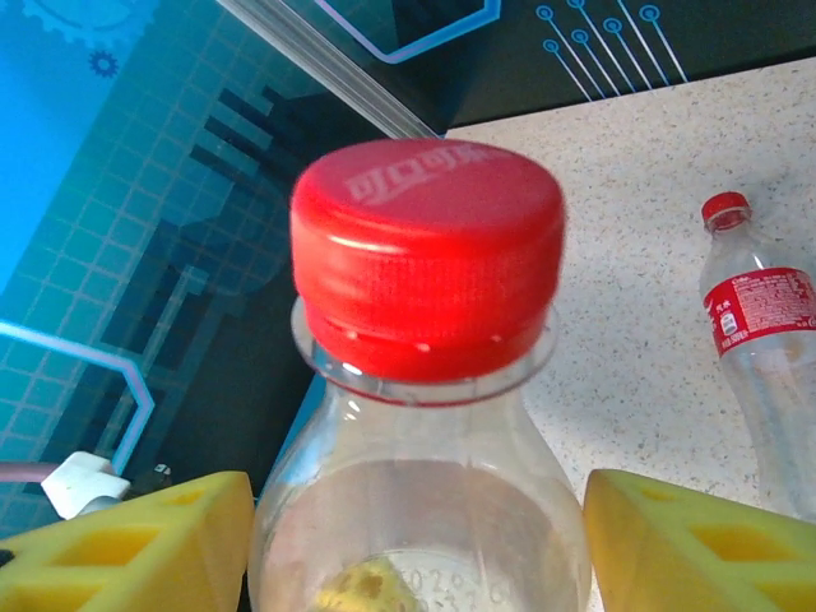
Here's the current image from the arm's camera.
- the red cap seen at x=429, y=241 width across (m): 0.034
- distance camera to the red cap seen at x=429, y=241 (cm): 5.7
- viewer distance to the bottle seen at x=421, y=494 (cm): 7.6
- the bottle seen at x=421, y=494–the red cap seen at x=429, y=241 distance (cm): 4.0
